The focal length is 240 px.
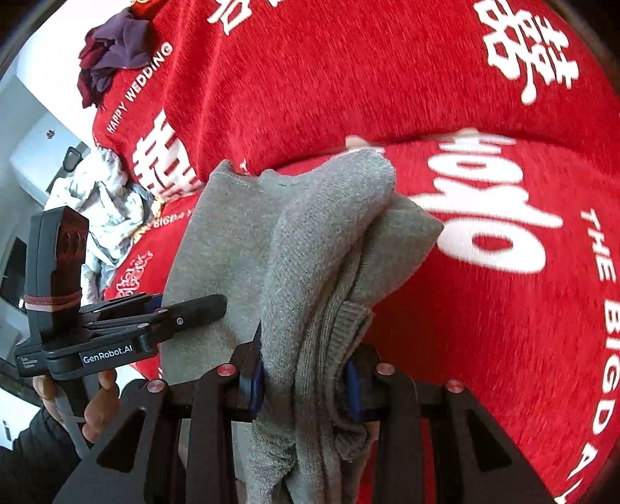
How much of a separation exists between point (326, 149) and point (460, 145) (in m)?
0.230

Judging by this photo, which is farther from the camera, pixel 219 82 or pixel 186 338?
pixel 219 82

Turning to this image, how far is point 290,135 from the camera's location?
37.0cm

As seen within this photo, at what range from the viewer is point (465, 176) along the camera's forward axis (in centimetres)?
23.1

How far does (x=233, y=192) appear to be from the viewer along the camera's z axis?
0.715 ft

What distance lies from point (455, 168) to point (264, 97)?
31.8 cm

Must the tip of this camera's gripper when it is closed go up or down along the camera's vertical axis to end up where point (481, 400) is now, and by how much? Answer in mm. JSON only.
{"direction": "down", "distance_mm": 64}

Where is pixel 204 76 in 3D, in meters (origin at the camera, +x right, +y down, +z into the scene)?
(-0.207, -0.387, 0.345)

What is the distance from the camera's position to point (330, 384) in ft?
0.275

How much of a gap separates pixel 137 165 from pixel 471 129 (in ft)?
3.001

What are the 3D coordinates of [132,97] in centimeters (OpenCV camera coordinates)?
(-49.5, -47.8, 42.0)

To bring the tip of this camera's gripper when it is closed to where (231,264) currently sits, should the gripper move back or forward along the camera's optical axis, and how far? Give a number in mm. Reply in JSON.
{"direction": "forward", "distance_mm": 47}

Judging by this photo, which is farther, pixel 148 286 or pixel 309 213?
pixel 148 286

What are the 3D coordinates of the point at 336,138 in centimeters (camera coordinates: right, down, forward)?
(5.2, -21.1, 35.9)

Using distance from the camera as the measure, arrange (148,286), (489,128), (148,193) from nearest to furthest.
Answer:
(489,128), (148,286), (148,193)

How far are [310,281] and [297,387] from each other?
0.042 metres

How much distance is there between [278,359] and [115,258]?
0.878m

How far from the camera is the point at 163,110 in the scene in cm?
42.4

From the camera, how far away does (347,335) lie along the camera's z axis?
0.282 ft

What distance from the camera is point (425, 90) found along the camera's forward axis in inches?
8.87

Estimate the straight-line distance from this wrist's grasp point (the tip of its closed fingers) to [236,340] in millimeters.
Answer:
56

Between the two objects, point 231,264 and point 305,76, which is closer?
point 231,264

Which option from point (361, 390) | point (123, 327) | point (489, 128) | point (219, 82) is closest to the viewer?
point (361, 390)

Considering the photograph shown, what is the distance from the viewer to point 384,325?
0.191 meters

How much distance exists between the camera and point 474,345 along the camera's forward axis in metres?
0.144

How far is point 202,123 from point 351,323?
52.8 centimetres

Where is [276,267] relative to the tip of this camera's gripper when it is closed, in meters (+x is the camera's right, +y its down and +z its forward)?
(-0.012, -0.035, -0.039)
